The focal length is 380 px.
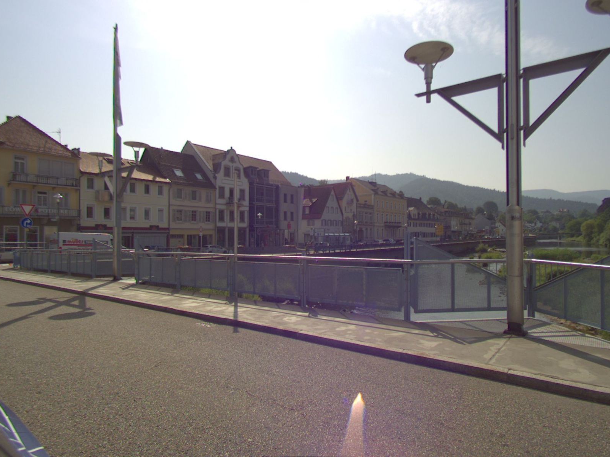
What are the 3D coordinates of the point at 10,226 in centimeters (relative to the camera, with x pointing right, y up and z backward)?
(-2801, 19, -3623)

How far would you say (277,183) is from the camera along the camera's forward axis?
2759 inches

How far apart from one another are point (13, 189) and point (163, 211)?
638 inches

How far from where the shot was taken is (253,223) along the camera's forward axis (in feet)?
213

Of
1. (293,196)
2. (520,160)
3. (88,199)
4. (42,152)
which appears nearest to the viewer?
(520,160)

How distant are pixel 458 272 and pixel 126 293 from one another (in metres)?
8.30

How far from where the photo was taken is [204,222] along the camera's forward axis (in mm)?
54892

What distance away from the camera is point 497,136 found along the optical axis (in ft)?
18.6

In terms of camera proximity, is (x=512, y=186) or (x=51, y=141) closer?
(x=512, y=186)

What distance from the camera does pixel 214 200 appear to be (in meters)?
56.5

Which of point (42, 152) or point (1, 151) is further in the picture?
point (42, 152)

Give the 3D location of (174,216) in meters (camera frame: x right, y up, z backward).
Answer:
(-17.43, 1.59, -50.82)

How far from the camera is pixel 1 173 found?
3572 cm

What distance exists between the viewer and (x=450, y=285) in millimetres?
6409

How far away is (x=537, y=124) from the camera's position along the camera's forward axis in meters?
5.39

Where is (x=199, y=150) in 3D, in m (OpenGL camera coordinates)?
(-16.93, 12.17, -61.19)

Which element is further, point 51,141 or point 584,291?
point 51,141

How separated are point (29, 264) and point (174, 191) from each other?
3337cm

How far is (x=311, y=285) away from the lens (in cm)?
764

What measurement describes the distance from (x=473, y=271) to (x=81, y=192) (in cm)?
4461

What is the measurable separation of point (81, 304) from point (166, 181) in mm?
43868

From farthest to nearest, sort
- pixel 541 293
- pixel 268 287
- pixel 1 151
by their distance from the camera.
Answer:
1. pixel 1 151
2. pixel 268 287
3. pixel 541 293

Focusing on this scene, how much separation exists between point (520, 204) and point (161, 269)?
9355 millimetres
